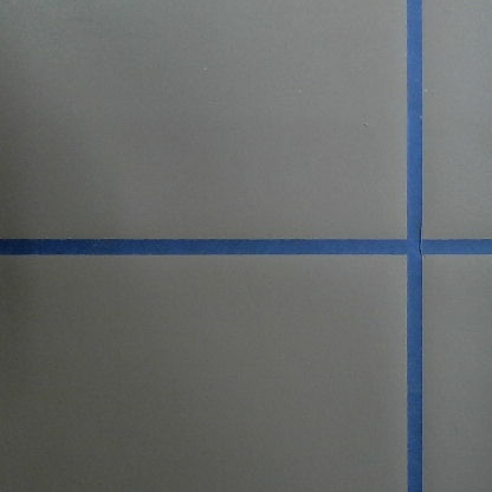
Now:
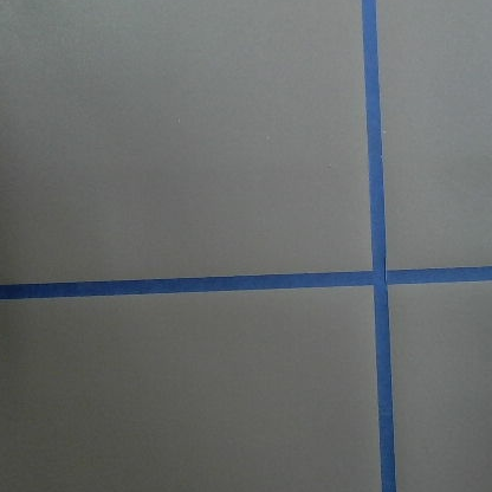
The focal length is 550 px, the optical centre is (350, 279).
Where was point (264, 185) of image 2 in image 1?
[294, 142]
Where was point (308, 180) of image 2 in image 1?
[341, 139]
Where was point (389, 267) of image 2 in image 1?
[425, 236]
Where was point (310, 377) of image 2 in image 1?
[336, 350]
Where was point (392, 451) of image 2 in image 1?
[419, 430]
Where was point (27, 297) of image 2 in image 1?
[37, 253]
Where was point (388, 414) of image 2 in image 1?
[417, 391]
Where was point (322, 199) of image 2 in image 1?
[356, 160]
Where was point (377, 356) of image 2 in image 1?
[408, 330]
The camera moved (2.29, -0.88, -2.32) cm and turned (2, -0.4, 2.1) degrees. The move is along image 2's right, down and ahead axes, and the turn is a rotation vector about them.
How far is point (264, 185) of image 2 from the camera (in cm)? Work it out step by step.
Same point in image 1: (294, 142)
Lens distortion: small
Corrected for the turn = (294, 142) rotated by (-2, 0.4, -2.1) degrees = (294, 164)
Disparity in x = 294 - 264 = 30 px
Pixels from centre = 294 - 350 = -56 px
Depth = (focal length * move right - pixels from centre * move ahead) / disparity = (550 * 2.29 - (-56) * (-2.32)) / 30 = (1259.5 - 129.92) / 30 = 1129.58 / 30 = 37.7 cm
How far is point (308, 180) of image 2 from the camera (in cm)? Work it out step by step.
Same point in image 1: (341, 139)
Lens distortion: small
Corrected for the turn = (341, 139) rotated by (-2, 0.4, -2.1) degrees = (340, 160)
Disparity in x = 340 - 308 = 32 px
Pixels from centre = 340 - 350 = -10 px
Depth = (focal length * move right - pixels from centre * move ahead) / disparity = (550 * 2.29 - (-10) * (-2.32)) / 32 = (1259.5 - 23.2) / 32 = 1236.3 / 32 = 38.6 cm
